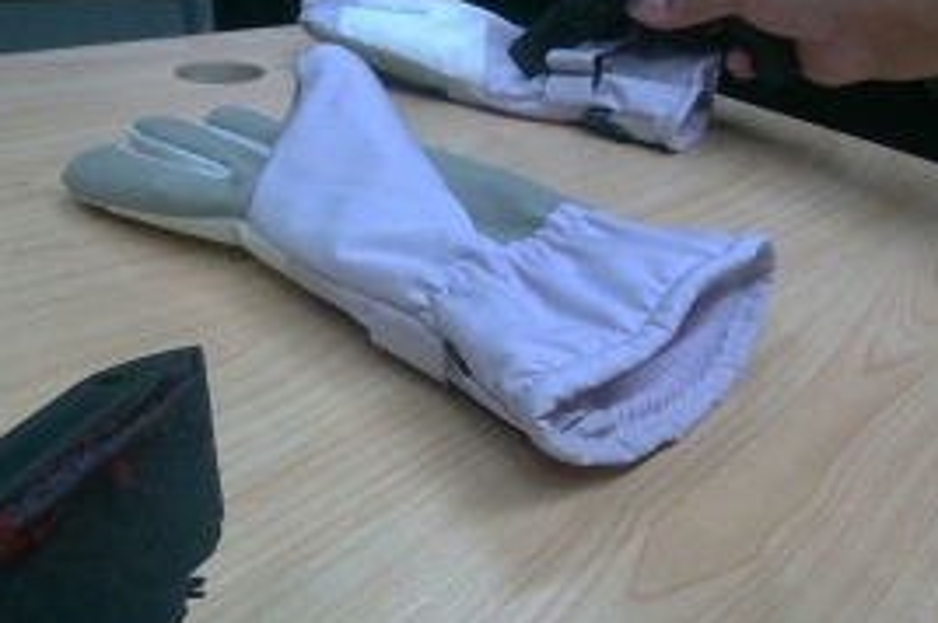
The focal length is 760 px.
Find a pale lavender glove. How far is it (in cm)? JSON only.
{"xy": [635, 92], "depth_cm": 39.4}
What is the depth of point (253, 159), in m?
0.270
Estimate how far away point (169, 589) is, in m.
0.078
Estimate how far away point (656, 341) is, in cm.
18.5
